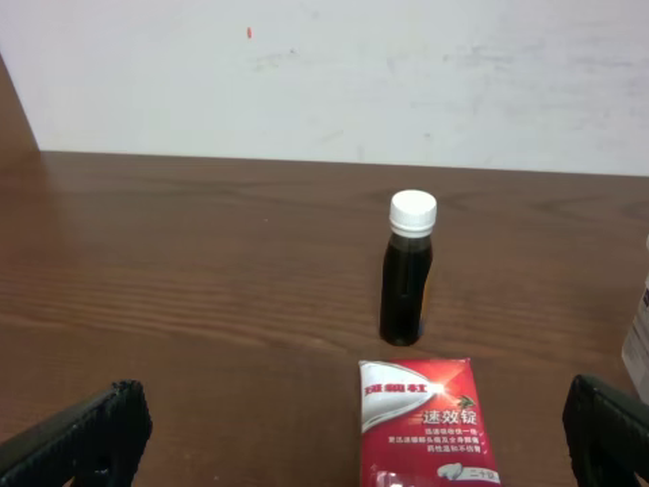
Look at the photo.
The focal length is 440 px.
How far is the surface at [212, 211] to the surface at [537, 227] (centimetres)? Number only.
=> 36.1
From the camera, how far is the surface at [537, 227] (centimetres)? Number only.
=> 45.8
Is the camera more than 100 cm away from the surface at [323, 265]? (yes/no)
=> No.
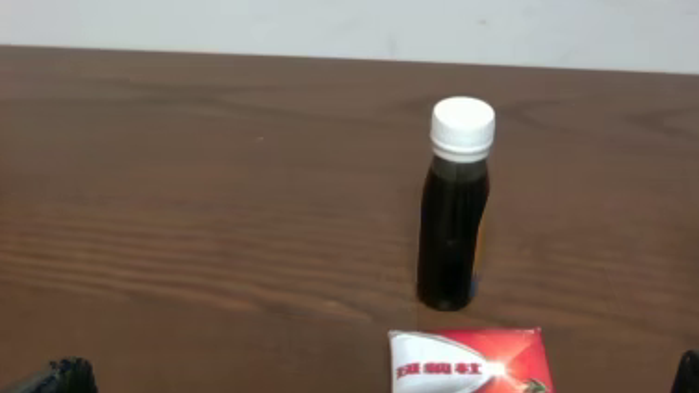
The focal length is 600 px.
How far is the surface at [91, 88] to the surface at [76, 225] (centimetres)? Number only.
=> 22.3
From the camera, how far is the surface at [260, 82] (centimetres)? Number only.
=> 57.8
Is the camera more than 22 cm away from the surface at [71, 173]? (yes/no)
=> Yes.
